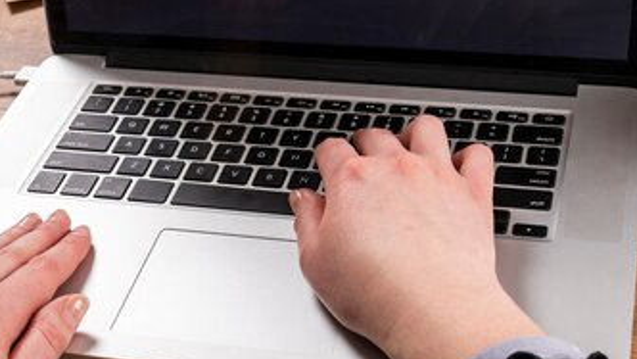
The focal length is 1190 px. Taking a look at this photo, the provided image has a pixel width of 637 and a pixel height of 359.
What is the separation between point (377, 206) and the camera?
73 cm

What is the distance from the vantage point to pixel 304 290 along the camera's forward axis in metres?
0.74

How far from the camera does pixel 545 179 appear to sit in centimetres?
80

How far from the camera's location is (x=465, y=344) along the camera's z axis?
2.12 feet

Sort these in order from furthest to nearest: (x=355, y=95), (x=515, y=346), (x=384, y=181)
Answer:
(x=355, y=95) > (x=384, y=181) > (x=515, y=346)

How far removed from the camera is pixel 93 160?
866 mm

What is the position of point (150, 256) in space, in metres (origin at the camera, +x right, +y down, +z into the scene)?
(-0.11, 0.05, 0.78)

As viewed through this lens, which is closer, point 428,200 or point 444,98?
point 428,200

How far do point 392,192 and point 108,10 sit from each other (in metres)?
0.32

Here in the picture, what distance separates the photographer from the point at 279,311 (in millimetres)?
724

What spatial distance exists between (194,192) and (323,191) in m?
0.09

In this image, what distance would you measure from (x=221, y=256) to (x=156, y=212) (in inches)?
2.8

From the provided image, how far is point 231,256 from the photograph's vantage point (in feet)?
2.53

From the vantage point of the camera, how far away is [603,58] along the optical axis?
2.82 ft

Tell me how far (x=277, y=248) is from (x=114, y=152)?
0.17 meters

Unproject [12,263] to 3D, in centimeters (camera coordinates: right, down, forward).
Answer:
(-19, 5, 75)

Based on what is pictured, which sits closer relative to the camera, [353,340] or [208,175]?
[353,340]

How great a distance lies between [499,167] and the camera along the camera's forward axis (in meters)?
0.81

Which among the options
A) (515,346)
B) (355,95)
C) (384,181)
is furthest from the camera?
(355,95)

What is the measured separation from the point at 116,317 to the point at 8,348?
0.07 meters

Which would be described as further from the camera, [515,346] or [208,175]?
[208,175]

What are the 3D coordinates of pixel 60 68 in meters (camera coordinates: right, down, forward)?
(-0.20, -0.09, 0.96)

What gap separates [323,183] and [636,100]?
24 centimetres
